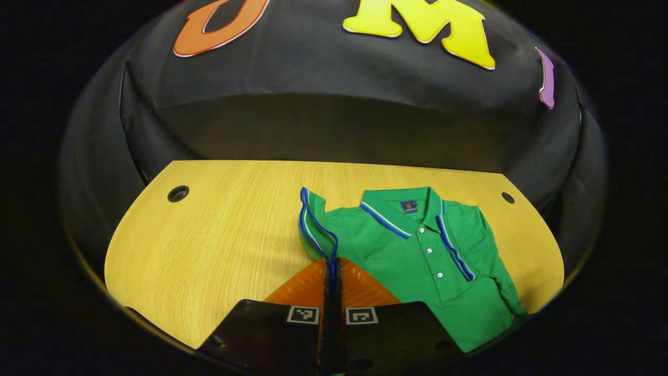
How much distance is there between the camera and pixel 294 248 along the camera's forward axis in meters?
0.205

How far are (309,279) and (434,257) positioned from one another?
0.183 meters

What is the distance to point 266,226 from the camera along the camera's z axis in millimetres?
225

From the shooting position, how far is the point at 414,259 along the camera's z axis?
7.18 inches

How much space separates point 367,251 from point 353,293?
0.122 m

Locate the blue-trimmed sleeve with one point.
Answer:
[313, 222]

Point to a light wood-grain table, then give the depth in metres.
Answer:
[219, 235], 0.197 metres

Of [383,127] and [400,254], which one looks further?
[383,127]

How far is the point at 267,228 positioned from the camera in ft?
0.731

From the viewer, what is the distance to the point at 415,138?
0.986 ft

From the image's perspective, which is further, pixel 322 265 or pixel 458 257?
pixel 458 257

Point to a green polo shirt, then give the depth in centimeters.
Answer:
(417, 255), 18.7 centimeters

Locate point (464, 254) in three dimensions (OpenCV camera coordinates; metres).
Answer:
(0.202, 0.113, 0.178)

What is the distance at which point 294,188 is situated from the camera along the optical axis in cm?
29.5

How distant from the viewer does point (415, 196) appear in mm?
289

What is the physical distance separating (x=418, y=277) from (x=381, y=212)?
129 millimetres

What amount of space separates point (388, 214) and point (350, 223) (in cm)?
6.6

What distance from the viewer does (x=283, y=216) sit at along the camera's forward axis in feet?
0.811

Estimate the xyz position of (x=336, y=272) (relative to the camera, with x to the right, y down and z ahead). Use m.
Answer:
(0.003, 0.069, 0.108)

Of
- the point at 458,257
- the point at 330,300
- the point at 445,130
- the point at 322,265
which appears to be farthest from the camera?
the point at 445,130
